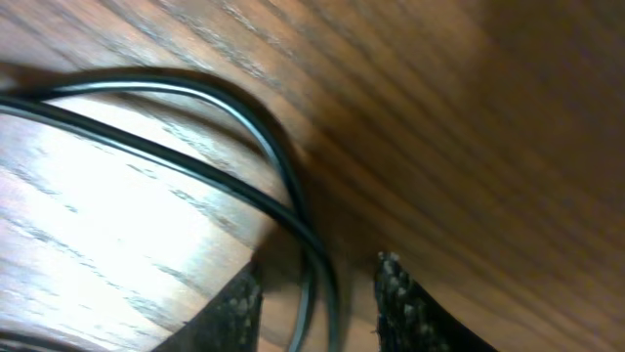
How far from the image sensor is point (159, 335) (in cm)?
10.6

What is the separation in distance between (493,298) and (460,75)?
0.073 metres

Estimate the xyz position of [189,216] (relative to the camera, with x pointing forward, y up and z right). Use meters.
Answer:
(0.087, -0.012, -0.033)

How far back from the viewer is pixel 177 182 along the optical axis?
82mm

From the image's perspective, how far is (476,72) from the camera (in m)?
0.072

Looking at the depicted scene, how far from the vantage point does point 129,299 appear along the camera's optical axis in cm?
9.9

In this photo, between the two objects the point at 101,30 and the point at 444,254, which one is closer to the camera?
the point at 101,30

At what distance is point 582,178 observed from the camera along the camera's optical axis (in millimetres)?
84

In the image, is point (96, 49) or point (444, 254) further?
point (444, 254)

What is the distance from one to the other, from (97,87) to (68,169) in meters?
0.025

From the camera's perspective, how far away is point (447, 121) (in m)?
0.077

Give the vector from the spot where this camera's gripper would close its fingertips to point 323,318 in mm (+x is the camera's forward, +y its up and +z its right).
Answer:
(9, -12, 5)

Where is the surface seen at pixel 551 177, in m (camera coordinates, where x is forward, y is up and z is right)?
(0.084, -0.001, 0.065)

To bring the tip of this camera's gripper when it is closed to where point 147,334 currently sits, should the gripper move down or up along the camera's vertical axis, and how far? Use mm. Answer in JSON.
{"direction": "down", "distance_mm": 19}

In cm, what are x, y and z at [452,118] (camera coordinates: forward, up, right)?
(7.7, 1.4, 3.5)

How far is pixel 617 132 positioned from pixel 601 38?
0.082ft

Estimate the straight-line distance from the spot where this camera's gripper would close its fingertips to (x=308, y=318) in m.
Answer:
0.014

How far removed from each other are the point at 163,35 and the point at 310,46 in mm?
32

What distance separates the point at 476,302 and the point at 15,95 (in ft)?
0.456

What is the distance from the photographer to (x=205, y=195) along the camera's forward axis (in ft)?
0.276

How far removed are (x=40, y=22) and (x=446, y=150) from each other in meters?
0.096

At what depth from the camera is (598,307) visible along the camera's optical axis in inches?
4.07

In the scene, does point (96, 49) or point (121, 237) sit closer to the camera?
point (96, 49)

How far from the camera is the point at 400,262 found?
95mm

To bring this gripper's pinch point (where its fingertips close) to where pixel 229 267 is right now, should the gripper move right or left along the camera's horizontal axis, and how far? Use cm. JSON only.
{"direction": "left", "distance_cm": 2.4}
